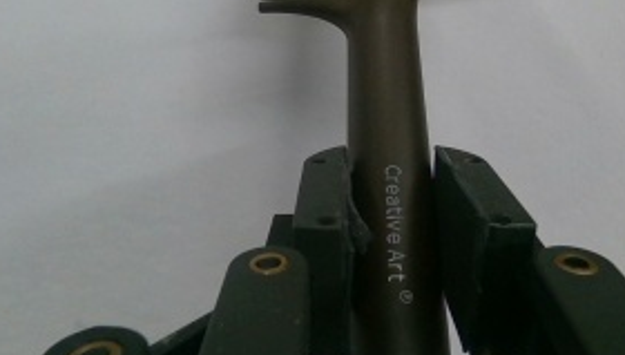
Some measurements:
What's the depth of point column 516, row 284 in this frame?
Its depth is about 0.075 meters.
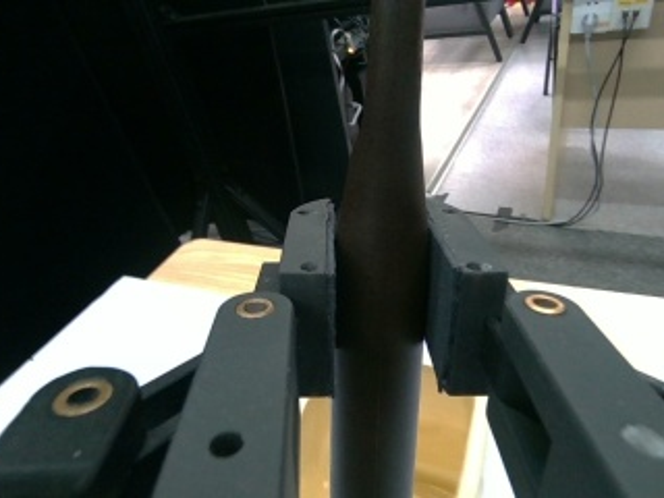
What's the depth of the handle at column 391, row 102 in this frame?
Its depth is about 0.089 meters.
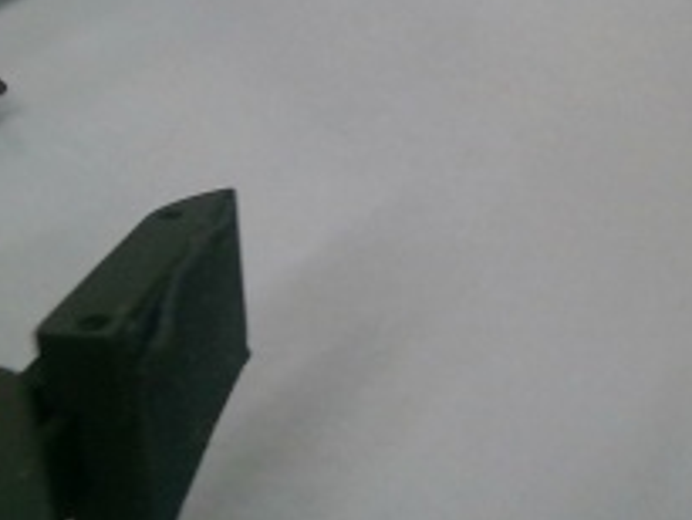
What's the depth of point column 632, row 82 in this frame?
Its depth is about 0.237 meters.
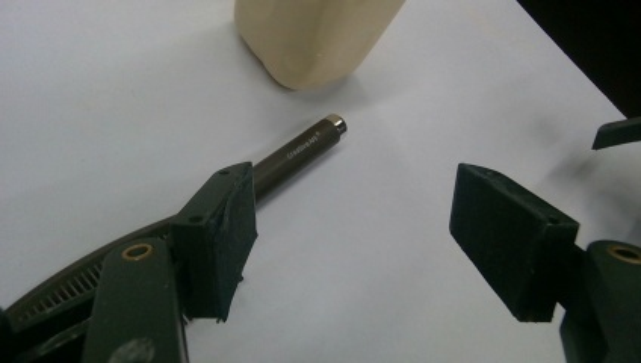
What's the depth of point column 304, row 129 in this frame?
Its depth is about 0.230 meters.
